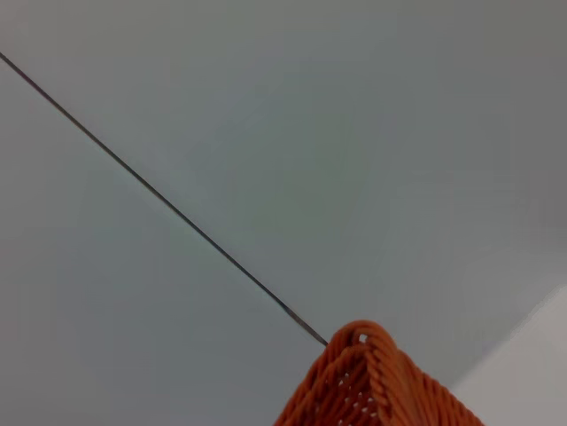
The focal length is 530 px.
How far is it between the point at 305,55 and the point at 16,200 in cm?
25.2

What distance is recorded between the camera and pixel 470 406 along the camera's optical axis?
1.509 feet

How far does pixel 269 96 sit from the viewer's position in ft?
1.371

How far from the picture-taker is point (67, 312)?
0.449m

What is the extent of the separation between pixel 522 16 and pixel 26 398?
50.5 cm

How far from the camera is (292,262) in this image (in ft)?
1.485

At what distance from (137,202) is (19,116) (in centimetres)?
10.7

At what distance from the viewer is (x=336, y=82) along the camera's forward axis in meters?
0.417

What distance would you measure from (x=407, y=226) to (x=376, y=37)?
0.506ft

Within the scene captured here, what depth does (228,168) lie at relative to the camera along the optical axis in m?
0.431

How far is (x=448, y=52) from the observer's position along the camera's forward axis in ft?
1.360

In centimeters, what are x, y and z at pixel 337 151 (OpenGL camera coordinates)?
(3.9, 5.1, -43.1)

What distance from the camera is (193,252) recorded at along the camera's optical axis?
0.446 m

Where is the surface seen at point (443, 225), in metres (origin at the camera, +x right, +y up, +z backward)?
(0.130, -0.010, -0.454)

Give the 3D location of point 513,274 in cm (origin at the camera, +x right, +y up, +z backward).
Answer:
(19.7, -5.3, -47.5)

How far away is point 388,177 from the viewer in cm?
43.9

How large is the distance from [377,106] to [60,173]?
254 mm
